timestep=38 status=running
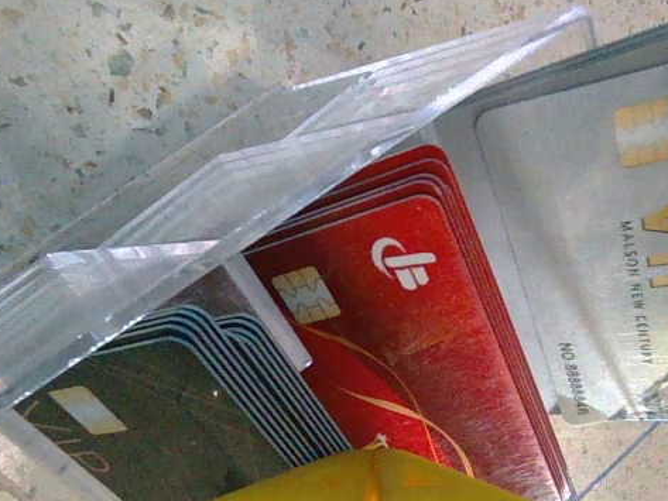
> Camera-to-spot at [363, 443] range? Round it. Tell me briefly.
Somewhere near 4 inches.
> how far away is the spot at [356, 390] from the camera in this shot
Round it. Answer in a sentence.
I'd estimate 4 inches.
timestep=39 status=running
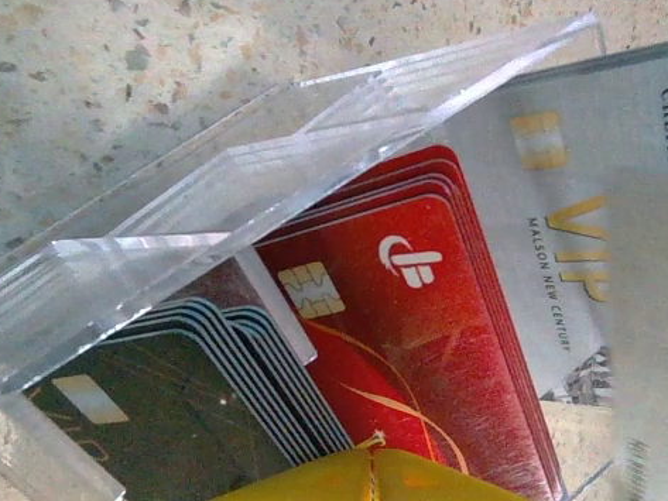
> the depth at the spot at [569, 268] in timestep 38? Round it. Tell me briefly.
4 inches.
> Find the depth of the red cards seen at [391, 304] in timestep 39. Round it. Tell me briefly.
About 4 inches from the camera.
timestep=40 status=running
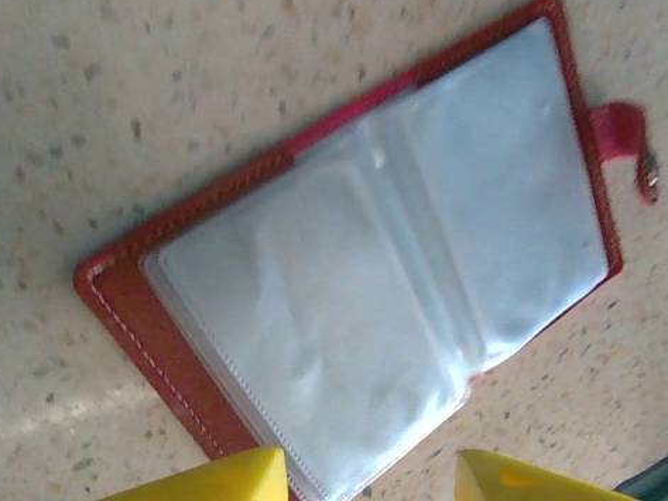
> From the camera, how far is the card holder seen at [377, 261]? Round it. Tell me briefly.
Roughly 6 inches.
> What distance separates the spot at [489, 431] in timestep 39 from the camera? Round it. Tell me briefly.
About 4 inches from the camera.
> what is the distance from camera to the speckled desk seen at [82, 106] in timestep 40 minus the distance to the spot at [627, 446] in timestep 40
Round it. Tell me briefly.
Something like -5 inches.
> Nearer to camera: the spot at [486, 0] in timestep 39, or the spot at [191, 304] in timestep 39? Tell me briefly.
Going with the spot at [191, 304] in timestep 39.
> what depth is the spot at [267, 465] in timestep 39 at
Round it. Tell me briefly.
4 inches.
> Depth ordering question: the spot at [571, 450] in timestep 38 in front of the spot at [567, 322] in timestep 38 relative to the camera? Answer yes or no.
no
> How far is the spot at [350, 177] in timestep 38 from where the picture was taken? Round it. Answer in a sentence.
That's 3 inches.
